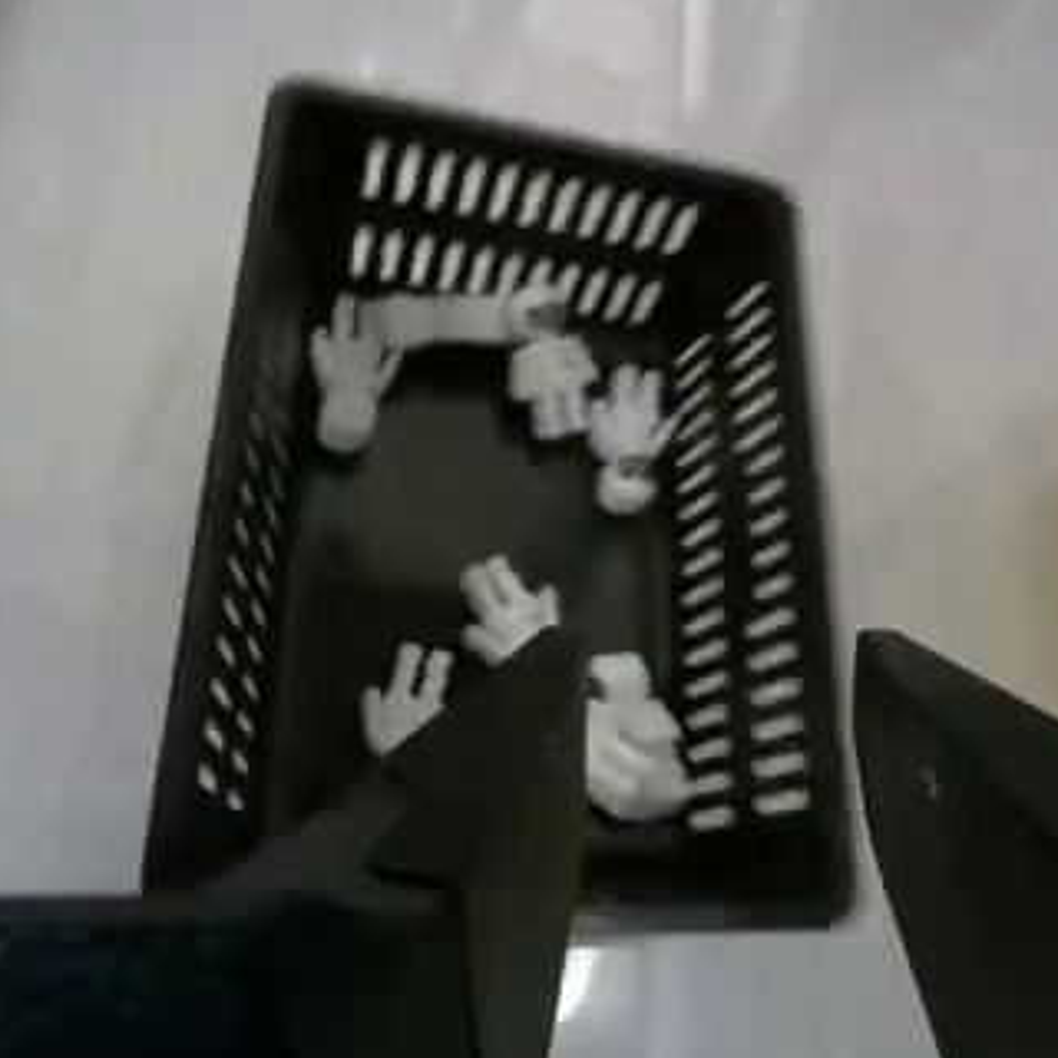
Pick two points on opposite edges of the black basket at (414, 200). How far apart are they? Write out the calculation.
Actual size ≈ 11.2 cm
Opposite edges: (207, 484), (820, 535)
Size in the image = √((820 - 207)² + (535 - 484)²) = 615 px
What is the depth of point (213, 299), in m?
0.246
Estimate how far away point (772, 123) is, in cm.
32.6
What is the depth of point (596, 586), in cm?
24.0
